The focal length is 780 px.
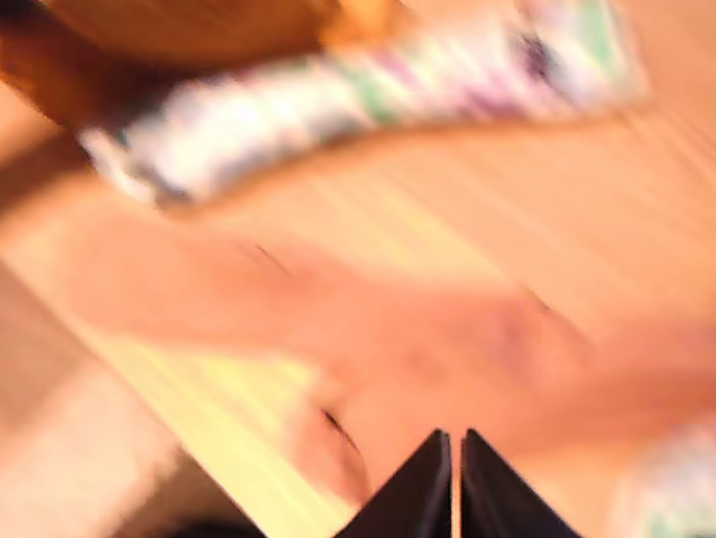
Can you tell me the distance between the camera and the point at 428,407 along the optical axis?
38.9 centimetres

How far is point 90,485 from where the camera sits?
3.949 ft

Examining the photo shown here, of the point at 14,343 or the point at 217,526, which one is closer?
the point at 217,526

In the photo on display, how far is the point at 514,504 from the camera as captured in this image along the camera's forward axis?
99 mm

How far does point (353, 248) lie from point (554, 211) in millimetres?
111

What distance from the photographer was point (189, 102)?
447mm

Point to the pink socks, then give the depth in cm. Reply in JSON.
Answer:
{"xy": [415, 346], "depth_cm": 40.3}

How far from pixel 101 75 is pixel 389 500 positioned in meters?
0.43

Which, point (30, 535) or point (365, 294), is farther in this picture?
point (30, 535)

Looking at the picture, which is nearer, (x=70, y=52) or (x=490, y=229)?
(x=490, y=229)

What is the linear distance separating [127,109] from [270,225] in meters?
0.11

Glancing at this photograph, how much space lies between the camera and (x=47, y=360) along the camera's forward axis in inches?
51.03

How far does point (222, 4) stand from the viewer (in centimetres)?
48.5

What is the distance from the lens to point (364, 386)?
40.0 centimetres

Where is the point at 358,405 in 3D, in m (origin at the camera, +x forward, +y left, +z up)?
(0.397, 0.000, -0.069)

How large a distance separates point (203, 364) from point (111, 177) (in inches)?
4.65

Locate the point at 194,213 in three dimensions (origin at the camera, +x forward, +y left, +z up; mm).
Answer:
(458, 92, 31)

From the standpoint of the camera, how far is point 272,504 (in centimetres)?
38.8
